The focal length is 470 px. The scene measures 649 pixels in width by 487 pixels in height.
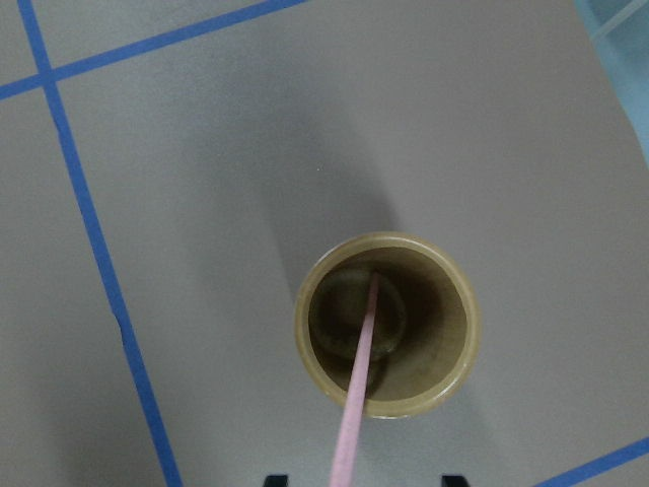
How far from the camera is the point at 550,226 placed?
353 millimetres

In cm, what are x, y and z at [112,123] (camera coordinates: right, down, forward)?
(-15.8, -8.8, 34.8)

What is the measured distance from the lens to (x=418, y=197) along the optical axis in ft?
1.152

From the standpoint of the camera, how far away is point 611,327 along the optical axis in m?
0.345

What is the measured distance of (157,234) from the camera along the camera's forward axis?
34.0 centimetres

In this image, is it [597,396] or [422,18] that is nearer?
[597,396]

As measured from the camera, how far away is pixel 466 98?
1.188 feet

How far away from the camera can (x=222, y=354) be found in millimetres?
332

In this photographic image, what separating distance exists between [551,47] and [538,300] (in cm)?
20.1

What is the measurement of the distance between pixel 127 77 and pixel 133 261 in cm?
13.9

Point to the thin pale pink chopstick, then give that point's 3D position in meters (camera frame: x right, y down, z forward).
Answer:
(355, 407), at (0.012, 0.066, 0.186)

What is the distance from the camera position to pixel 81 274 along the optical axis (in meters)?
0.334

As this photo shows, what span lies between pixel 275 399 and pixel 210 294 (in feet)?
0.286

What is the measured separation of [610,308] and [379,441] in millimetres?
197

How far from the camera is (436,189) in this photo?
352 mm

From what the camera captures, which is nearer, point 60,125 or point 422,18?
point 60,125

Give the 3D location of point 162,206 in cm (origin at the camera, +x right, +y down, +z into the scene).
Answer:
(-11.9, -2.6, 34.3)

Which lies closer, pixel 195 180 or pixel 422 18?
pixel 195 180
